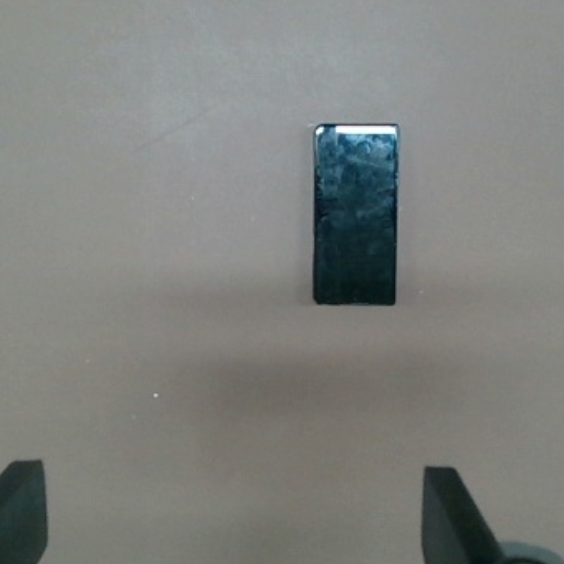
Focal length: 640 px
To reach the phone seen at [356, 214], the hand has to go right.
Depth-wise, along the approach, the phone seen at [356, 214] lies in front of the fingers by 40 cm.
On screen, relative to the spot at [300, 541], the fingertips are higher.
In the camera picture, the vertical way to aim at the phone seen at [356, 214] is up.
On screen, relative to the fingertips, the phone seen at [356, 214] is higher.
